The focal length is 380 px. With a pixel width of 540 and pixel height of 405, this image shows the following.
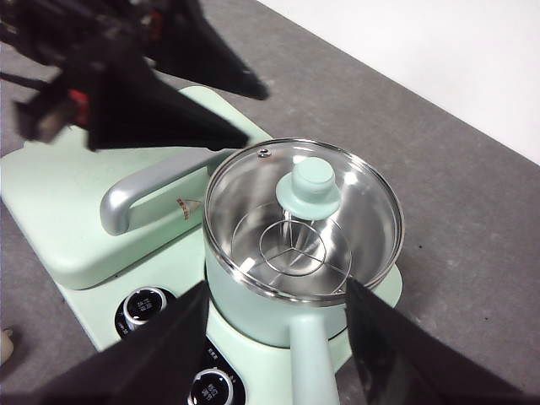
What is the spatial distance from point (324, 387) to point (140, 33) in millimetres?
236

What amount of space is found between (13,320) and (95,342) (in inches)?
4.59

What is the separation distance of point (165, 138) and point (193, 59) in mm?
71

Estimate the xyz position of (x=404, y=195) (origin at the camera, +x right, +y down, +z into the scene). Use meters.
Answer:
(0.178, -0.008, 0.530)

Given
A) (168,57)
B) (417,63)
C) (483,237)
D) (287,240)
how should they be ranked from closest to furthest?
(168,57)
(287,240)
(483,237)
(417,63)

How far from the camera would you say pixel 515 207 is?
0.541m

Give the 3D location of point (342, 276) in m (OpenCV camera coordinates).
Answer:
(0.058, 0.066, 0.335)

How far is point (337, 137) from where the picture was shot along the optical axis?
594 millimetres

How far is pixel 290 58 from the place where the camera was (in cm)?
73.2

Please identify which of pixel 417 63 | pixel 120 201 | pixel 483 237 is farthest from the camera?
pixel 417 63

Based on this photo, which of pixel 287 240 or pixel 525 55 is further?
pixel 525 55

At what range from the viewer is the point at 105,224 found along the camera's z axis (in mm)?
320

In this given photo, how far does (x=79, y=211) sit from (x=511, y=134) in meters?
0.633

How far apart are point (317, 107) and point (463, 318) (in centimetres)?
38.7

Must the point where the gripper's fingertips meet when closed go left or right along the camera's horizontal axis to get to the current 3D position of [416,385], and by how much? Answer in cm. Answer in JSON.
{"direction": "right", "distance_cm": 2.6}

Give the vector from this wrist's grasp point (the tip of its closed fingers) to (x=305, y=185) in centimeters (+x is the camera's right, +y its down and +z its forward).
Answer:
(2.0, -4.1, 14.5)

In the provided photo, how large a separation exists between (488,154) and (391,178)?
189 millimetres

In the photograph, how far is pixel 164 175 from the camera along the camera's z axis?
328mm

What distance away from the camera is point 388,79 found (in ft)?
2.389

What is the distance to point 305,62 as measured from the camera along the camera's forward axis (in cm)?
72.9

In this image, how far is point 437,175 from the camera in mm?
566

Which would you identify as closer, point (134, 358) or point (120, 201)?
point (134, 358)

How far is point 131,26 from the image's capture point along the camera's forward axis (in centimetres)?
19.6

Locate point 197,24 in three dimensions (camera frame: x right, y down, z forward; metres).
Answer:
(-0.048, -0.108, 0.233)

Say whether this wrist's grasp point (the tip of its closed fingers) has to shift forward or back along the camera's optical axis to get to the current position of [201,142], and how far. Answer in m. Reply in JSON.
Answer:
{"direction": "forward", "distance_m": 0.092}

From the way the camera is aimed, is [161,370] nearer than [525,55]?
Yes

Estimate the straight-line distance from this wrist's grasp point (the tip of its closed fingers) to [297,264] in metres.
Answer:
0.209
